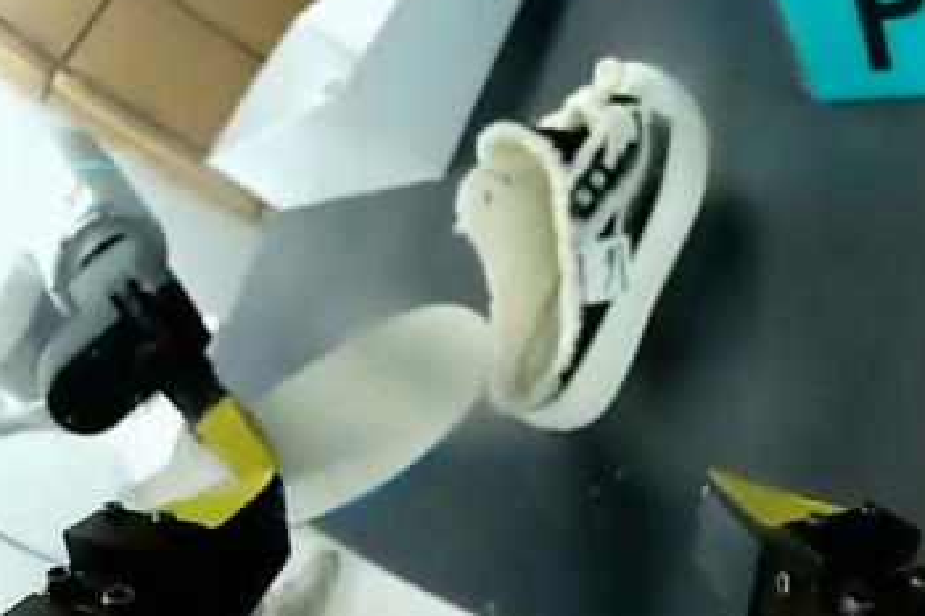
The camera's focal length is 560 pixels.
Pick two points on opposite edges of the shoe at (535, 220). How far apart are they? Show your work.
True span ≈ 14.2 cm
Edges: (457, 185), (667, 279)
Apparent span = √((667 − 457)² + (279 − 185)²) = 230 px
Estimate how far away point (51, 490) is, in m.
1.127
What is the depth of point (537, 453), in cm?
34.3
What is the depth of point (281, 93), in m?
0.792
